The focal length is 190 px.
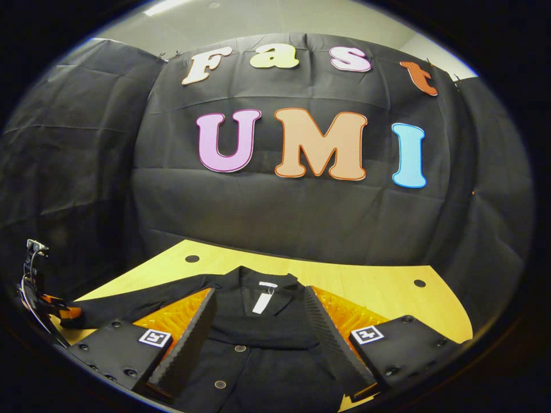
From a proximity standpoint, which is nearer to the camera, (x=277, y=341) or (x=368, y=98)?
(x=277, y=341)

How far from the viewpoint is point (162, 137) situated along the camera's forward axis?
778mm

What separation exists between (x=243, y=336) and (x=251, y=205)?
0.560 metres

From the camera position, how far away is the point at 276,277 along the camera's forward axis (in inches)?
20.27

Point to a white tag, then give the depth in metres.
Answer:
(263, 298), 0.423 metres

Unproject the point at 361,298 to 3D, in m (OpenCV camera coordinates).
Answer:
(0.253, 0.285, 0.437)

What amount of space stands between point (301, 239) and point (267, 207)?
7.76 inches

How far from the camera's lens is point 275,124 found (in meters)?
0.688

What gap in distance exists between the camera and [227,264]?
1.987 ft

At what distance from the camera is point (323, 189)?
69.4 cm

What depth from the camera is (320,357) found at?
238 mm

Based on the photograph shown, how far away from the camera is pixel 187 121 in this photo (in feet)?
2.442

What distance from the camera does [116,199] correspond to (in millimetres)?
757

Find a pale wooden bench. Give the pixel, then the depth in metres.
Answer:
(381, 289), 0.470 metres

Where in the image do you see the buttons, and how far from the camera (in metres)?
[239,348], 0.250 metres

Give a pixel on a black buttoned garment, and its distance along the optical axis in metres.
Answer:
(260, 338), 0.271 metres

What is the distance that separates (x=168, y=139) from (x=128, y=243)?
0.737 m

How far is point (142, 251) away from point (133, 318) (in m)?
0.834

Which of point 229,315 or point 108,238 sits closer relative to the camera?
point 229,315

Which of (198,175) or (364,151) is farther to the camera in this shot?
(198,175)

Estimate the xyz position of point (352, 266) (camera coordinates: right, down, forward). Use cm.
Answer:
(29.1, 24.1, 62.6)
